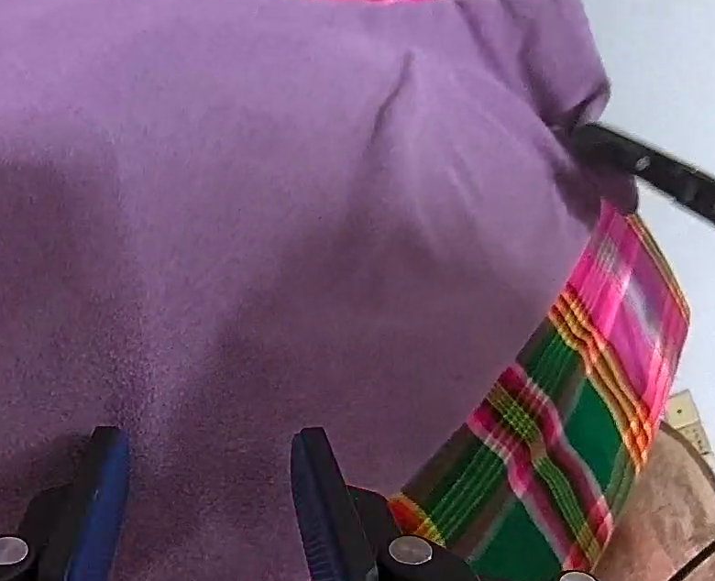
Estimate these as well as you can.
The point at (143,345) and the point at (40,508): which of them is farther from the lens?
point at (143,345)
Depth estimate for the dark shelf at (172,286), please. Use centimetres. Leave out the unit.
dark shelf not visible
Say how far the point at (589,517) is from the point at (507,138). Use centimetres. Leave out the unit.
17.6
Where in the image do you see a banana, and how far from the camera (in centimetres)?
not visible
